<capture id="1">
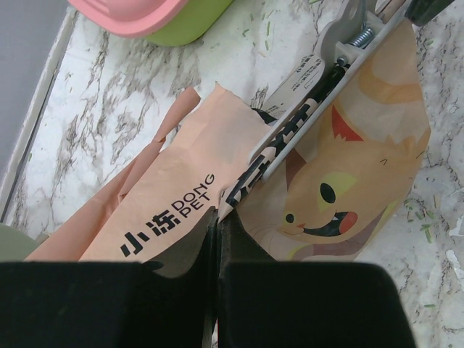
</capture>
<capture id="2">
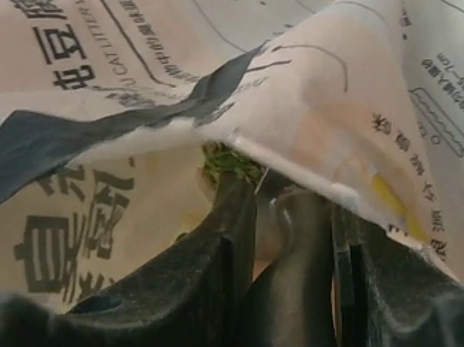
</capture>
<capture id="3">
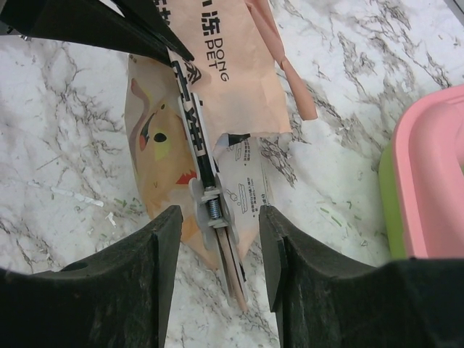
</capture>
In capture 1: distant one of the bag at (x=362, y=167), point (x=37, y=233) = point (x=37, y=233)
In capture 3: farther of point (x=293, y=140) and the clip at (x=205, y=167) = point (x=293, y=140)
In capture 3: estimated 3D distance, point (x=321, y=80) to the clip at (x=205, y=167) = 25cm
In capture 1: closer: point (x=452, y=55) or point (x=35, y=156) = point (x=452, y=55)
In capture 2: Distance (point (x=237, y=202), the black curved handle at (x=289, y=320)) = 4cm
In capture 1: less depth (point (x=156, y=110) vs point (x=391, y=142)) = point (x=391, y=142)
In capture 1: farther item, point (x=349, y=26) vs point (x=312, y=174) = point (x=312, y=174)
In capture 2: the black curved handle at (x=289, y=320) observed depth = 10cm
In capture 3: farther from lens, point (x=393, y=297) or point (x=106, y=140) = point (x=106, y=140)
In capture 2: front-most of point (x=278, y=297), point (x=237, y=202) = point (x=278, y=297)
